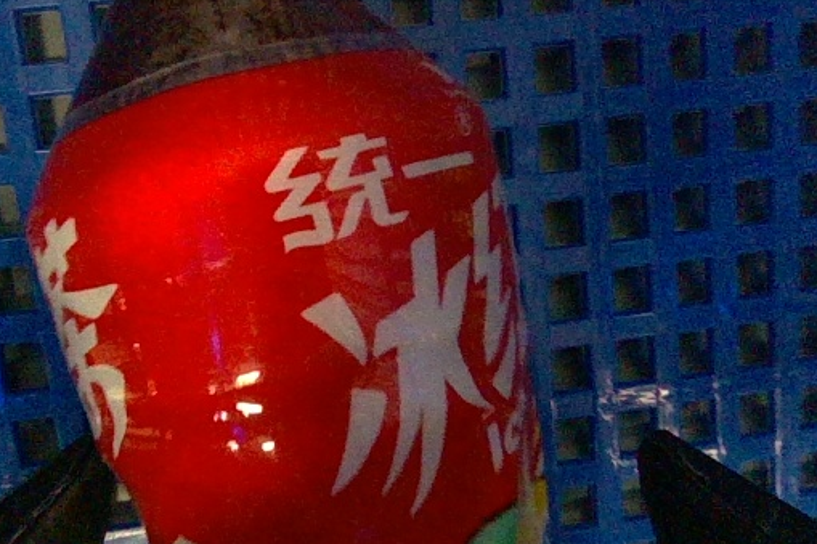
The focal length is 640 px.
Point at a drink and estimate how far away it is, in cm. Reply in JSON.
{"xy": [289, 368], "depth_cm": 6.4}
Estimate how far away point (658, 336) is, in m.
0.13
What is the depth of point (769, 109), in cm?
13.0
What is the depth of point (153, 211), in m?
0.06
